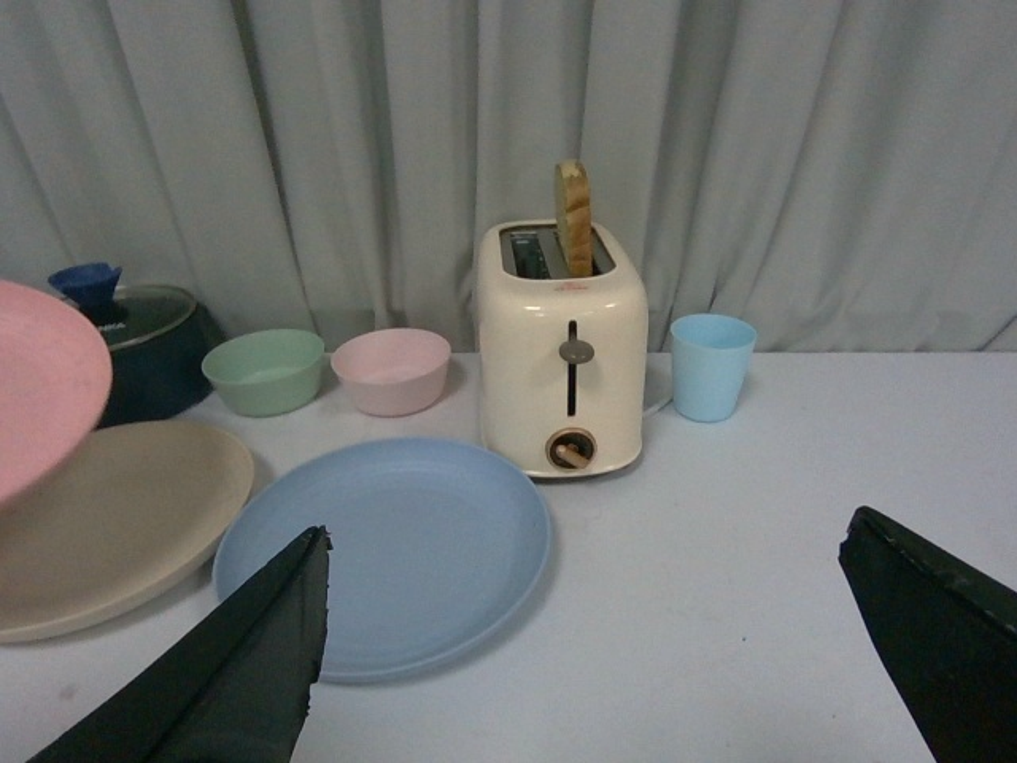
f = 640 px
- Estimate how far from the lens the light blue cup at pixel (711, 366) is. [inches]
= 22.0
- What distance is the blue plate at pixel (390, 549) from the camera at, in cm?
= 45.4
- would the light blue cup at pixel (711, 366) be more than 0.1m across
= No.
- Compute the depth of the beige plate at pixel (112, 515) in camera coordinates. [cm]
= 49.1
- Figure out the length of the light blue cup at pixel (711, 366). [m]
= 0.103
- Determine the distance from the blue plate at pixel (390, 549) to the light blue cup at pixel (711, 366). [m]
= 0.315
